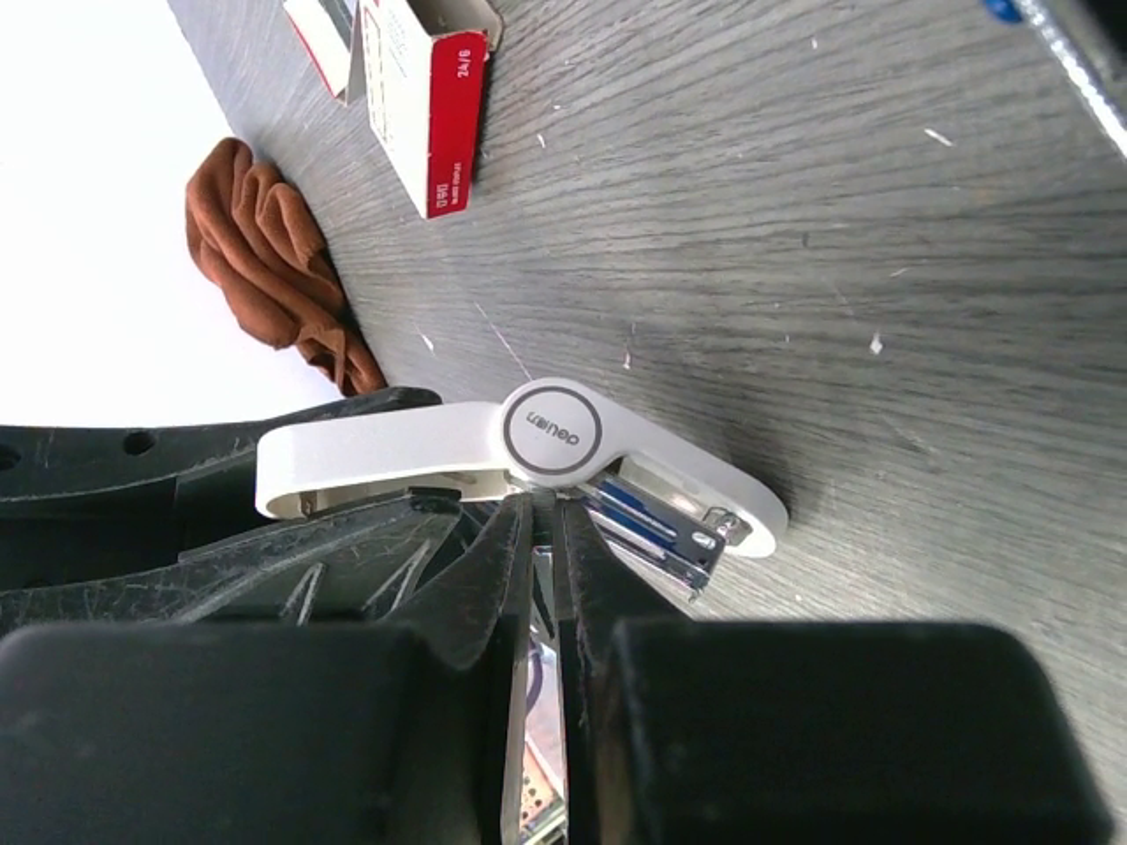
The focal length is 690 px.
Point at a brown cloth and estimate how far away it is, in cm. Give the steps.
Location: (256, 242)
Edge pixels: (208, 156), (328, 375)
Span in the image = √((328 - 208)² + (375 - 156)²) = 250 px
True span ≈ 17.0 cm
Distance from the camera = focal length × true span / span in the image = 690 × 17.0 / 250 = 46.9 cm
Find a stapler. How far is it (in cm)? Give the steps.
Location: (675, 509)
Edge pixels: (287, 426), (785, 512)
Span in the image = √((785 - 287)² + (512 - 426)²) = 505 px
True span ≈ 11.0 cm
Distance from the camera = focal length × true span / span in the image = 690 × 11.0 / 505 = 15.0 cm
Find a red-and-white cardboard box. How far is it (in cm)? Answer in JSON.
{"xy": [428, 48], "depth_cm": 14.9}
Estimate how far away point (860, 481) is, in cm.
12.6
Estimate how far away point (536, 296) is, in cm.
20.9
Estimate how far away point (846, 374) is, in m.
0.12
